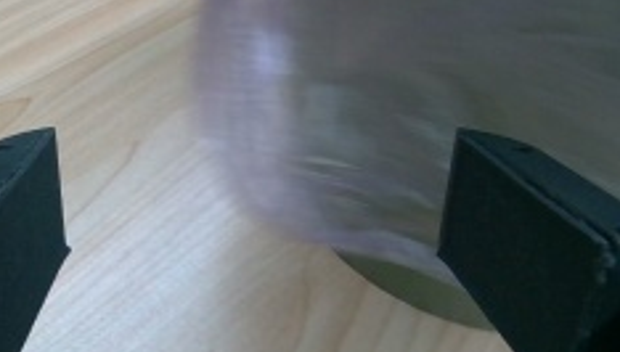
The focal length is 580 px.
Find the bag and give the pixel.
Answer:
(390, 67)

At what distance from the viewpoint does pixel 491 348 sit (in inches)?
8.44

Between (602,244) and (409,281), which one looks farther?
(409,281)

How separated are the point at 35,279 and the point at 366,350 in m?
0.141

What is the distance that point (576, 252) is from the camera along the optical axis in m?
0.078

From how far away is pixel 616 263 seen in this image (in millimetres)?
74

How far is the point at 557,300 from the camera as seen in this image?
8.2 centimetres

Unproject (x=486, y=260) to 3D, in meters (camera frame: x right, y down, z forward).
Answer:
(0.027, 0.013, 0.098)

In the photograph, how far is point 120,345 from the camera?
7.65 inches

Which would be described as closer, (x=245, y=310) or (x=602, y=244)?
(x=602, y=244)

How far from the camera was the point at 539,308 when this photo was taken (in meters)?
0.086

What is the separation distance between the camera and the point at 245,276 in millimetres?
218

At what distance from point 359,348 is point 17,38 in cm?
24.3

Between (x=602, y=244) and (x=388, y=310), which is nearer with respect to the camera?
(x=602, y=244)

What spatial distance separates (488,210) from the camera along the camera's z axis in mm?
96

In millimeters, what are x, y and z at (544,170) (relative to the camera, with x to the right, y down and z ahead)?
(34, -1, 93)

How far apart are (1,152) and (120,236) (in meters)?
0.140

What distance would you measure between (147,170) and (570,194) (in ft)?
0.638
